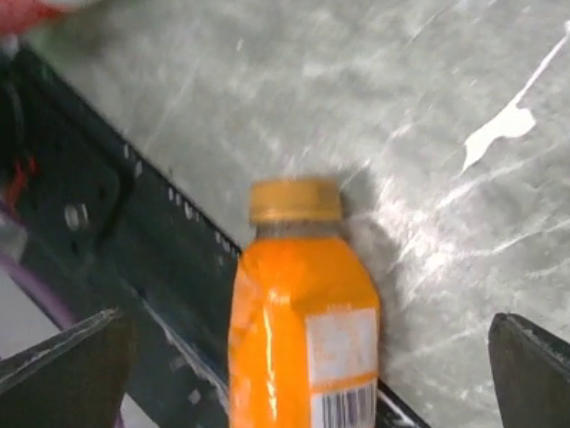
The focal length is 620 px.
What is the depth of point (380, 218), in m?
0.281
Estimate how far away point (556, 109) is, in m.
0.242
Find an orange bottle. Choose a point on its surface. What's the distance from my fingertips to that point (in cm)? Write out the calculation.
Where the fingertips would meet: pixel (310, 326), depth ≈ 14.9 cm
Orange bottle: pixel (304, 304), depth ≈ 24.1 cm
Forward = object depth − fingertip depth = 24.1 − 14.9 = 9.2 cm
Right of the fingertips ≈ -0.6 cm
Down from the fingertips ≈ 0.3 cm
Straight-line distance = √(forward² + right² + down²) = √(9.2² + (-0.6)² + 0.3²) = 9.2 cm
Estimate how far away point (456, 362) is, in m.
0.275
